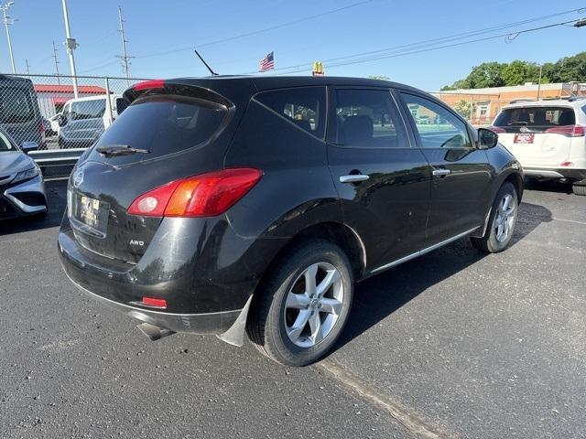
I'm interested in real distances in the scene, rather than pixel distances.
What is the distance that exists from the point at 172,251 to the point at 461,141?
293 centimetres

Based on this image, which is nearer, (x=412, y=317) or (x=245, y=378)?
(x=245, y=378)

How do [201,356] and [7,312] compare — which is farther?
[7,312]

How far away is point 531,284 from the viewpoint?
3.96 m

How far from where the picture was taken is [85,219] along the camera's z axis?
2.63 metres

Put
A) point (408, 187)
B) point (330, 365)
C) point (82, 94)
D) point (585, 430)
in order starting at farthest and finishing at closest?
point (82, 94), point (408, 187), point (330, 365), point (585, 430)

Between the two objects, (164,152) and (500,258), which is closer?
(164,152)

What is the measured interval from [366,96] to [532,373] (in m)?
2.08

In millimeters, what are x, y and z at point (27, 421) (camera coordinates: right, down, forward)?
(-1319, 1005, 2232)

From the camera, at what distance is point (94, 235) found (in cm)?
253

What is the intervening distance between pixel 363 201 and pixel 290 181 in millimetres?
636

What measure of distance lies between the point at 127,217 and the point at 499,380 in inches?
88.8

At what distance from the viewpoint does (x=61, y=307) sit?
138 inches

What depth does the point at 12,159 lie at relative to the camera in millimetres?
5727

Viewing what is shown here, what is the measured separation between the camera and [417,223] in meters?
3.38

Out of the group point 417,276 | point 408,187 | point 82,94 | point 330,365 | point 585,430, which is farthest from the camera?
point 82,94

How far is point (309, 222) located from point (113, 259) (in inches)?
42.7

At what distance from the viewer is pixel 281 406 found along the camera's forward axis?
7.73ft

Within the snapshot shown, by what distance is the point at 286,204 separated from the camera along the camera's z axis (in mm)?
2375

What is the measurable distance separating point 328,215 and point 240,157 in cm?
63

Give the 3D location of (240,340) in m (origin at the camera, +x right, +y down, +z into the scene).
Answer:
(-0.28, 0.64, 2.38)

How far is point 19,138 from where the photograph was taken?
10.4 meters

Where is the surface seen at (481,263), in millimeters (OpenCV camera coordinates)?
(1884, 445, 4492)
